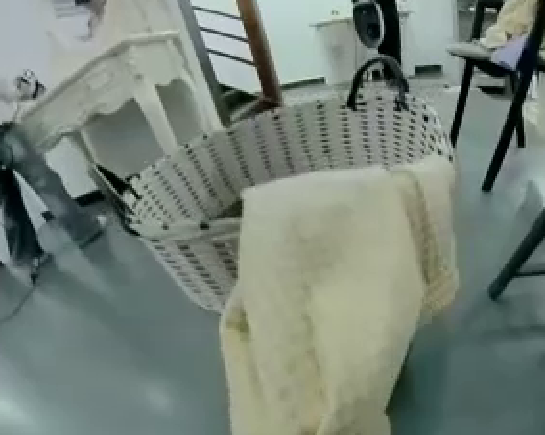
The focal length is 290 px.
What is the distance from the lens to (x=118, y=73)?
1.186 m

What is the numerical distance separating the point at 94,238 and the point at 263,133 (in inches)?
54.99

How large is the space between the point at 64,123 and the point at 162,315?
122.1 cm

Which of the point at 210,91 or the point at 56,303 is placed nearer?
the point at 56,303

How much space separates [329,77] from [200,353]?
11.770 ft

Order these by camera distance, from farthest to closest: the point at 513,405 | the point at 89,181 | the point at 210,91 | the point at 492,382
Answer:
1. the point at 89,181
2. the point at 210,91
3. the point at 492,382
4. the point at 513,405

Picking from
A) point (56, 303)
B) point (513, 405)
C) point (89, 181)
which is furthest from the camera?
point (89, 181)

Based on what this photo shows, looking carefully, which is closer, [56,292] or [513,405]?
[513,405]

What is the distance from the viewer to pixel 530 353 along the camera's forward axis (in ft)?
1.216

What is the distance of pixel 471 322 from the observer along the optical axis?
1.551 ft

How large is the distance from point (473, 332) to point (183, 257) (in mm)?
541

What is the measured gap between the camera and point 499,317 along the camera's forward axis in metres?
0.461

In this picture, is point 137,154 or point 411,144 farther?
point 137,154

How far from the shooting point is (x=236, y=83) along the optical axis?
3.453m

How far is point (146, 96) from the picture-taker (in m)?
1.233

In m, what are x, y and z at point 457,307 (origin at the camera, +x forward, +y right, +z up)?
(0.513, 0.388, -0.170)

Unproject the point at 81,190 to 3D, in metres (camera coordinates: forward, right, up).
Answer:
(2.112, -1.444, 0.271)

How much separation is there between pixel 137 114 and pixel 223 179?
4.779 feet

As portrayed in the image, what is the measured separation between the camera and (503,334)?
425 mm

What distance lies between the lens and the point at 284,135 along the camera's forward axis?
0.552 m

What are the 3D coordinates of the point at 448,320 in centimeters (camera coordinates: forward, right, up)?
(49.4, 35.5, -19.2)

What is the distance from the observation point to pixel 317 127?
1.726 ft

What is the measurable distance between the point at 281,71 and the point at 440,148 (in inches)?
161.82
